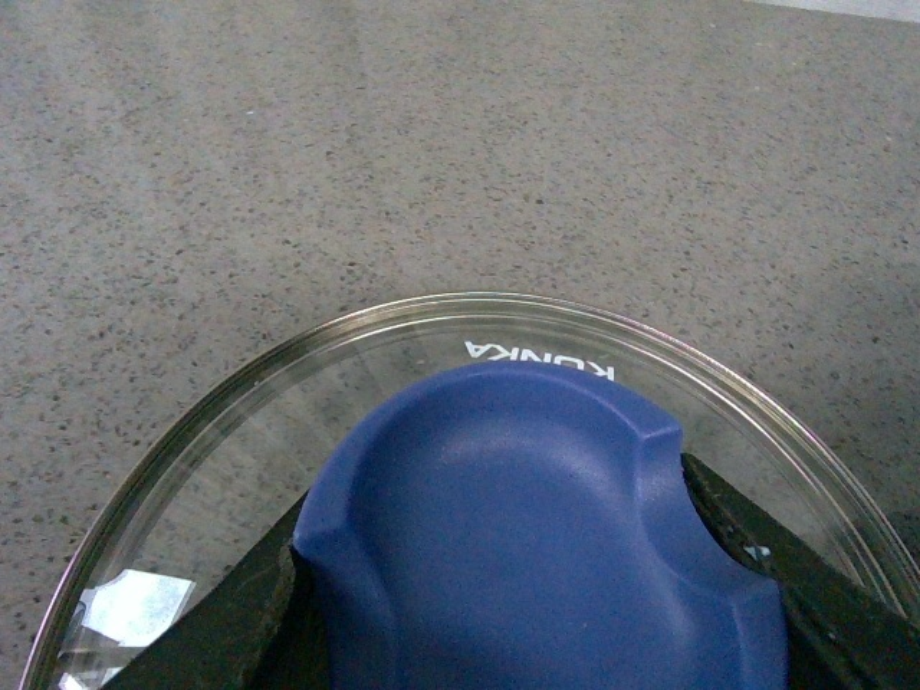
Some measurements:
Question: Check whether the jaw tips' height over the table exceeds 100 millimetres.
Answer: No.

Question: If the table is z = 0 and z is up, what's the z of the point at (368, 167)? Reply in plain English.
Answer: Measured up from the table, the point at (368, 167) is at 0 millimetres.

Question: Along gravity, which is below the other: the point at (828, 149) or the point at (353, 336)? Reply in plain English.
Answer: The one that's lower is the point at (828, 149).

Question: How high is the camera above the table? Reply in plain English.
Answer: The lens's height over the table is 144 millimetres.

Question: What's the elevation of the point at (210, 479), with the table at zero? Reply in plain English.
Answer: The point at (210, 479) is 16 millimetres above the table.

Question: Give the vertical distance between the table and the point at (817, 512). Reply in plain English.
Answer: Relative to the table, the height of the point at (817, 512) is 28 millimetres.

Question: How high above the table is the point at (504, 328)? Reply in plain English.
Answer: Relative to the table, the height of the point at (504, 328) is 26 millimetres.

